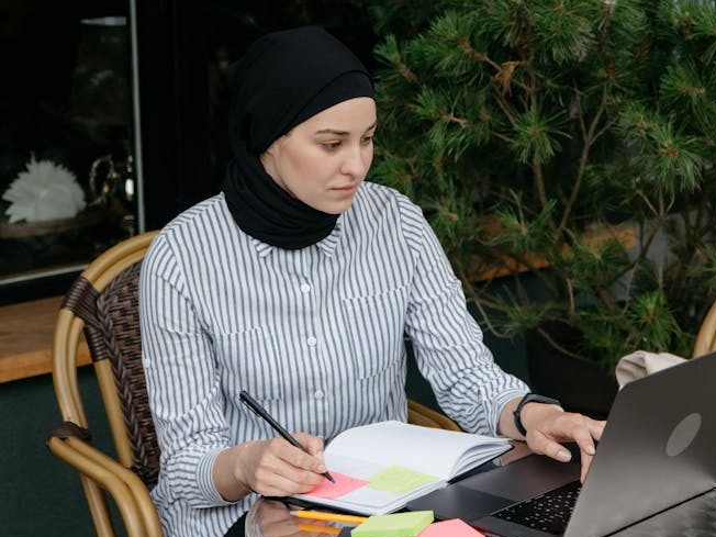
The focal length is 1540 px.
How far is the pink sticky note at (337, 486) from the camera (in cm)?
196.2
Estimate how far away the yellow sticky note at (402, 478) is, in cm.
198.6
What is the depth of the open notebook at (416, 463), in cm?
204.7
